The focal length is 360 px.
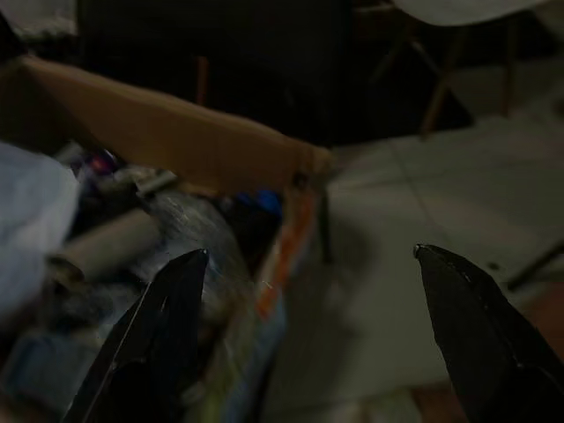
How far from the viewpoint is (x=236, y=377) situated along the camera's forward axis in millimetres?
250

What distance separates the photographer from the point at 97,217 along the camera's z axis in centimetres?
35.9

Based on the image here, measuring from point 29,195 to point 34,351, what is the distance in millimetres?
149

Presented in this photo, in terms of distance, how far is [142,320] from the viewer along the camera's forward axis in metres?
0.073

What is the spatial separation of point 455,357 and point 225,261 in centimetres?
25.2

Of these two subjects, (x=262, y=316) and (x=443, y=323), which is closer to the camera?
(x=443, y=323)

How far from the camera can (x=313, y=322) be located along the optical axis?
842mm

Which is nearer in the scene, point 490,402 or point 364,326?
point 490,402

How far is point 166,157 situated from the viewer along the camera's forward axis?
0.474 metres

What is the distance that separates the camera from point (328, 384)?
31.05 inches

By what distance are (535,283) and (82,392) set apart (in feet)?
3.420

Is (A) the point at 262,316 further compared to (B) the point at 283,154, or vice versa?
(B) the point at 283,154

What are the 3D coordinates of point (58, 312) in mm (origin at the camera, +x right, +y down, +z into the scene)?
(-169, 80, 270)

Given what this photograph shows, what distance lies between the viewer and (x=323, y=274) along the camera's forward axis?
2.965 feet

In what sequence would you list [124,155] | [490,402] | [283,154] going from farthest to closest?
[124,155], [283,154], [490,402]

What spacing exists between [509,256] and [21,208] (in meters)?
1.009

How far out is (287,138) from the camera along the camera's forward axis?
0.366m

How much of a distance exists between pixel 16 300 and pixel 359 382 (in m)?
0.699

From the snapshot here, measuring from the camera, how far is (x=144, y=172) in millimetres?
472

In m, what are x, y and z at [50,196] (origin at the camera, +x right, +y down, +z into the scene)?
(-0.214, -0.009, 0.332)

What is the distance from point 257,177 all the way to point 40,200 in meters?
0.215

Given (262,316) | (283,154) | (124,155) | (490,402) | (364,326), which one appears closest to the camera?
(490,402)

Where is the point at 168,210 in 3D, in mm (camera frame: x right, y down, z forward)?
(-112, 3, 357)
